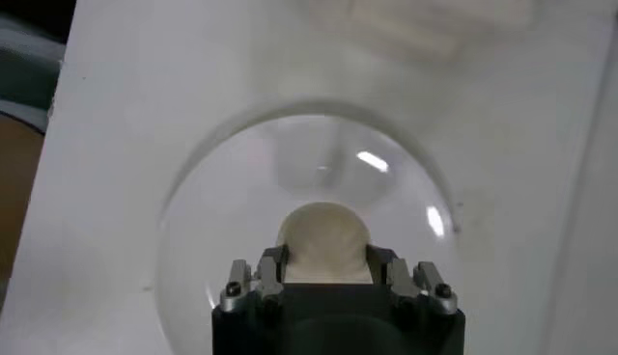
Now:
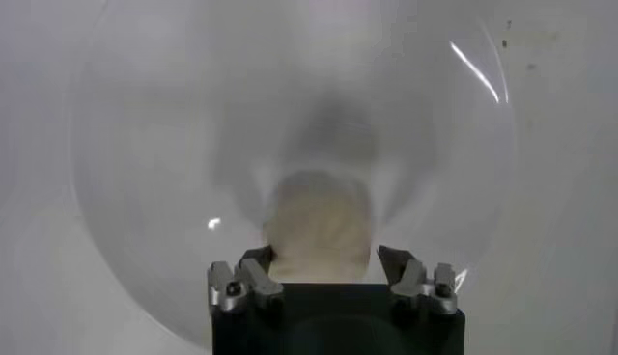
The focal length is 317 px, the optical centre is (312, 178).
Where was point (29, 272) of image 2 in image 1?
[93, 310]
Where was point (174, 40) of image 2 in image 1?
[223, 182]
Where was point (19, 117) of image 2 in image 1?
[115, 210]
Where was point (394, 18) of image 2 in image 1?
[365, 189]
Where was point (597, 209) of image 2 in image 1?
[483, 333]
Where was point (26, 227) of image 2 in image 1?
[100, 280]
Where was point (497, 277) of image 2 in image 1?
out of view
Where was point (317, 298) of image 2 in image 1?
on the gripper
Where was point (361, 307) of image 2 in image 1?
on the gripper
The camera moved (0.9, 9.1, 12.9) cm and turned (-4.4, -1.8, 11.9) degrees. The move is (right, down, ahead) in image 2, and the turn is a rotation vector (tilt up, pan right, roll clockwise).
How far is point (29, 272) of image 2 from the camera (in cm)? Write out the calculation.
In image 1: (93, 310)
Lens distortion: small
Without the rotation = (93, 310) rotated by (4.4, 1.8, -11.9) degrees = (142, 319)
Parallax in x = 142 − 29 = 113 px
Pixels from centre = 142 − 312 = -170 px
Depth = (focal length × move right − pixels from centre × move ahead) / parallax = (317 × 0.9 − (-170) × 12.9) / 113 = (285.3 − (-2193)) / 113 = 2478.3 / 113 = 21.9 cm
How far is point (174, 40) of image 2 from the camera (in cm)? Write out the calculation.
In image 1: (223, 182)
Lens distortion: small
Without the rotation = (223, 182) rotated by (4.4, 1.8, -11.9) degrees = (234, 175)
Parallax in y = 175 − 40 = 135 px
Pixels from centre = 175 − 178 = -3 px
Depth = (focal length × move down − pixels from centre × move ahead) / parallax = (317 × 9.1 − (-3) × 12.9) / 135 = (2884.7 − (-38.7)) / 135 = 2923.4 / 135 = 21.7 cm
